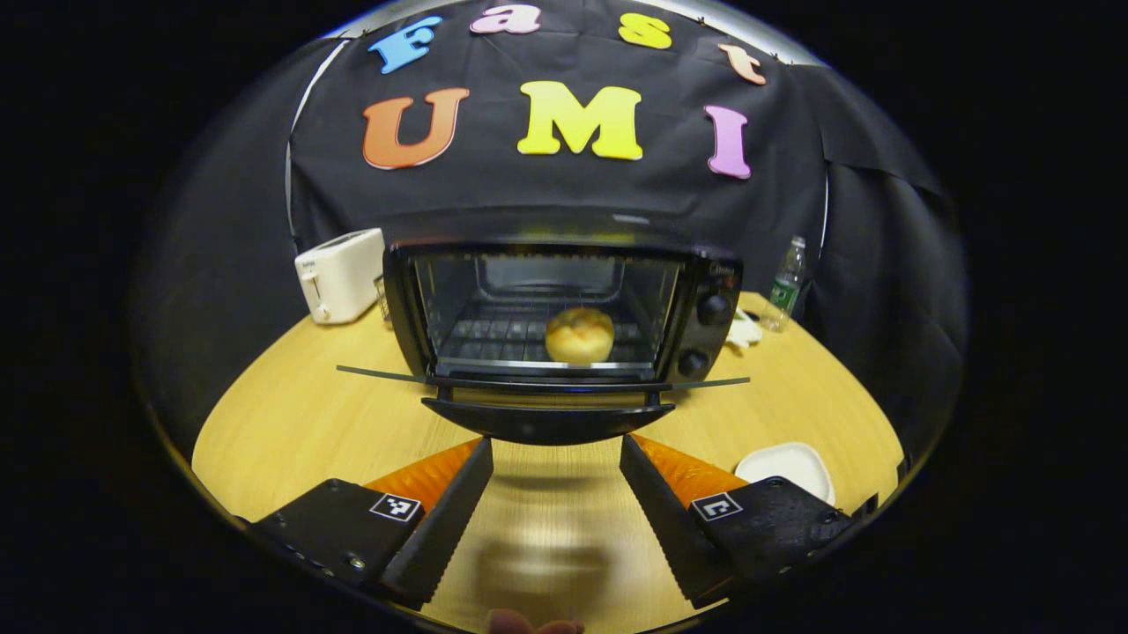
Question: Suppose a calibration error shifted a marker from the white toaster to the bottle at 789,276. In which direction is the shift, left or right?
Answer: right

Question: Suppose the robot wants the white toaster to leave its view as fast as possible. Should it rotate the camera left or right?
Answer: right

